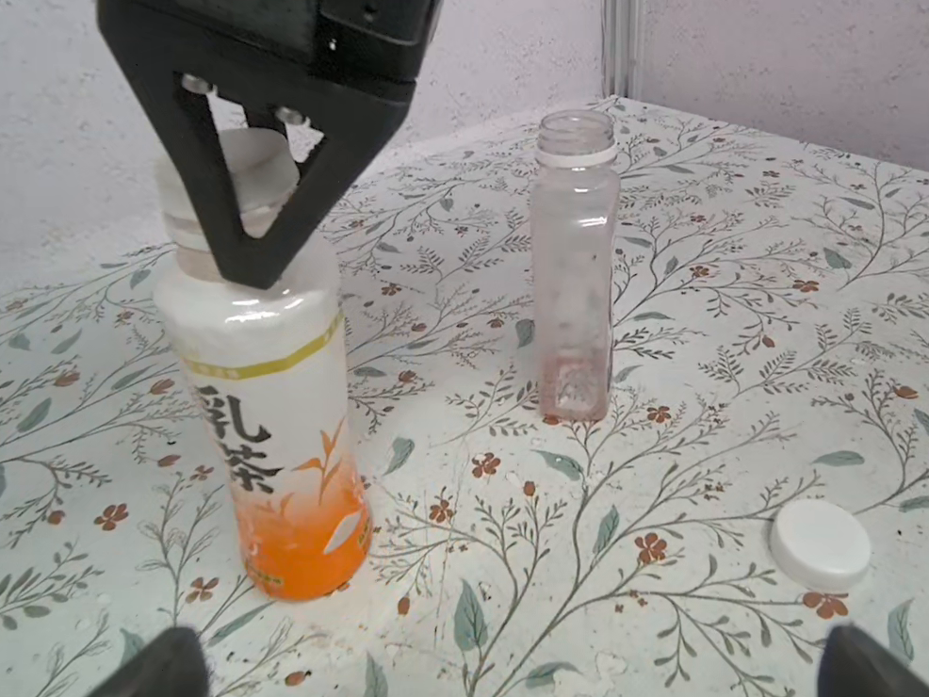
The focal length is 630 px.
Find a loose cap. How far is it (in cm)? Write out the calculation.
Position in the image: (822, 543)
Edges: (801, 584), (839, 507)
Apparent size = sqrt((839 - 801)^2 + (584 - 507)^2) = 86 px
Actual size ≈ 3.8 cm
Distance = focal length * actual size / apparent size = 630 * 3.8 / 86 = 27.8 cm
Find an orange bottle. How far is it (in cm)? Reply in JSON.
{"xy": [270, 415], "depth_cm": 23.4}
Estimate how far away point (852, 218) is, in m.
0.545
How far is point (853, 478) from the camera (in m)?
0.322
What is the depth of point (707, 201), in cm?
59.1
